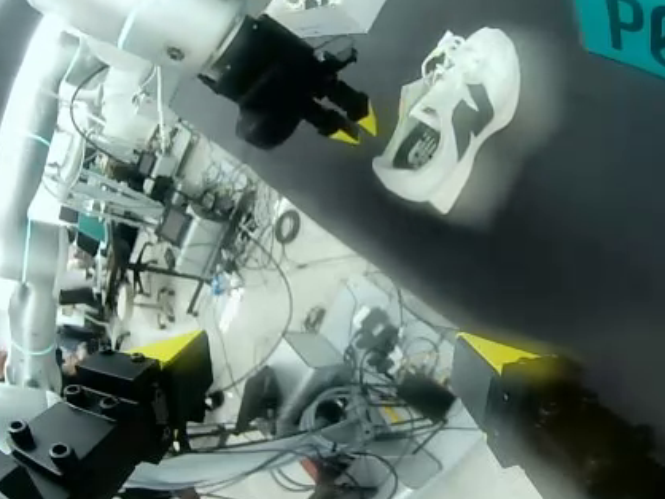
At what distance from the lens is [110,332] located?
412.6 centimetres

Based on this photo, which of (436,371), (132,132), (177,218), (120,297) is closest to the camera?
(436,371)

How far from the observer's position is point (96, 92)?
1.147 metres

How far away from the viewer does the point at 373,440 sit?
972mm

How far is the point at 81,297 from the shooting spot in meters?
3.752

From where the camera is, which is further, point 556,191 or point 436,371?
point 436,371

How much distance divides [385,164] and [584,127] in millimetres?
268

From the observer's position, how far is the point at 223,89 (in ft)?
0.882

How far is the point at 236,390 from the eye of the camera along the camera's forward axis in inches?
76.73

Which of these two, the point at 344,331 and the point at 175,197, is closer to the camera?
the point at 344,331

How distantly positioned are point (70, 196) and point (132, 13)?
6.688 feet

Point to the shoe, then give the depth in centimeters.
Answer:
(451, 118), 35.2 centimeters

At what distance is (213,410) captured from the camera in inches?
81.87

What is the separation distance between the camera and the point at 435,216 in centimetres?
44.4

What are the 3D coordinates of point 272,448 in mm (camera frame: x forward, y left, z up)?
(914, 186, -633)

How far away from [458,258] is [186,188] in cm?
250.7

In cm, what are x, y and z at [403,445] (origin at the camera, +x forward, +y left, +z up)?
(94.1, -22.4, -64.3)

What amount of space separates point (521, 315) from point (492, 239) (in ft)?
0.334
